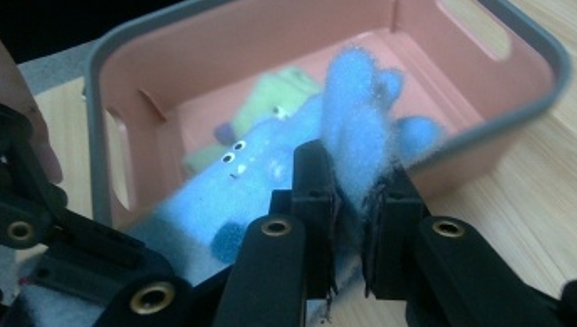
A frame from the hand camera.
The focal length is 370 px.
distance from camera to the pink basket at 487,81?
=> 256 millimeters.
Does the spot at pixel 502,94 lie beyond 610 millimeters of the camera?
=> No.
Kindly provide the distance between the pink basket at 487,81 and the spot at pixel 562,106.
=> 74 millimeters.
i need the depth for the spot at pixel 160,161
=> 303 millimeters.
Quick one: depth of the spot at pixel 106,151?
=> 225 millimeters.
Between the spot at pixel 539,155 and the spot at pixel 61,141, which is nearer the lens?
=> The spot at pixel 539,155.
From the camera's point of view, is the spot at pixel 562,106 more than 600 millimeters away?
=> No.
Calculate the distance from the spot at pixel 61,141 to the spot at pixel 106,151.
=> 152 millimeters.
